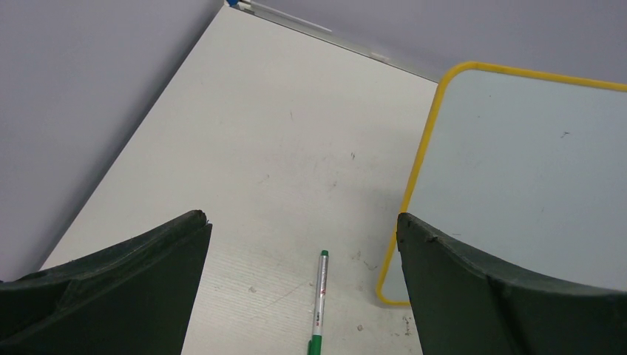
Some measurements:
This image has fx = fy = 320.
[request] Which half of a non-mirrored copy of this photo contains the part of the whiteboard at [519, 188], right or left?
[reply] right
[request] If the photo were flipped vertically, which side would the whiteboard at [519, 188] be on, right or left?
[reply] right
